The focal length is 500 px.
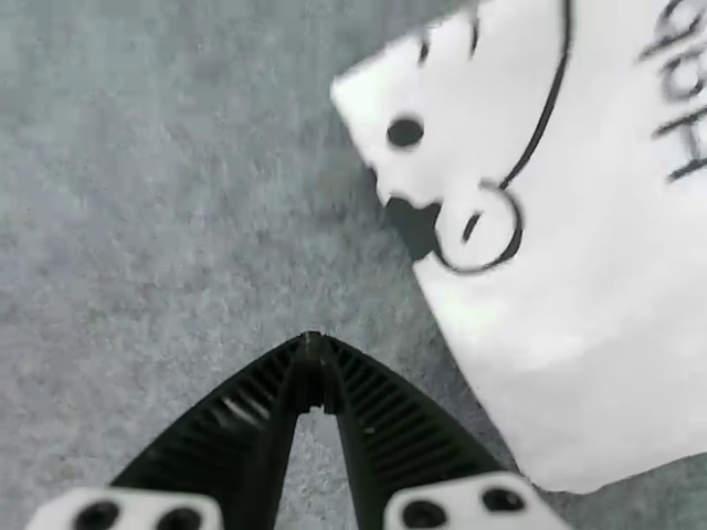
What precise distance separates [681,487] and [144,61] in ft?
0.79

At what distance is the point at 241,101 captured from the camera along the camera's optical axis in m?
0.16

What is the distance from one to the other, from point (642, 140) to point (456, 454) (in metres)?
0.12

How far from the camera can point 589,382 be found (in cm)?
16.0

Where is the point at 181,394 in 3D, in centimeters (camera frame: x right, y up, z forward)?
(-5.6, -4.8, 17.8)

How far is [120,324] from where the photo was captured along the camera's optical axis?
173 millimetres

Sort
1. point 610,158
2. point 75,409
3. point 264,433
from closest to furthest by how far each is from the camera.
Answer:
1. point 264,433
2. point 610,158
3. point 75,409

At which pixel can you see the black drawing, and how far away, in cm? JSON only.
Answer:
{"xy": [474, 226], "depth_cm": 15.7}

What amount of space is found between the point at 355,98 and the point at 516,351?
0.09 m

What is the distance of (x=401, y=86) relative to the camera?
14.8cm

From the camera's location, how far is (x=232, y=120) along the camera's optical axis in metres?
0.16

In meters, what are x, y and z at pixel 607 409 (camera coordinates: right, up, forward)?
(0.085, -0.048, 0.162)

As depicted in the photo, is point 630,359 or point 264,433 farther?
point 630,359

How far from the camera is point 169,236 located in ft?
0.55

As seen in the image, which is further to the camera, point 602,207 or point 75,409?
point 75,409

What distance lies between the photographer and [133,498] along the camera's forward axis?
0.07 m

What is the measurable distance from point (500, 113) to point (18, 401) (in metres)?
0.19

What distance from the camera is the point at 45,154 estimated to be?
0.539 feet
